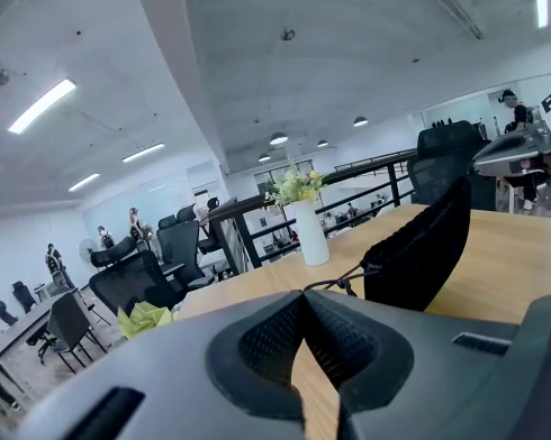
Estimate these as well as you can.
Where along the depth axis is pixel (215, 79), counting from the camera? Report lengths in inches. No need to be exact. 105 in
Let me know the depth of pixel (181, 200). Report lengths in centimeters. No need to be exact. 463 cm
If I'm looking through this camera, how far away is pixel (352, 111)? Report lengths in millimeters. 4878 mm
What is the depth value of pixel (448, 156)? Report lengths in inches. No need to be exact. 24 in
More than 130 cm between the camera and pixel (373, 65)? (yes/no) yes
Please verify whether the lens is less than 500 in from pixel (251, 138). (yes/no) yes
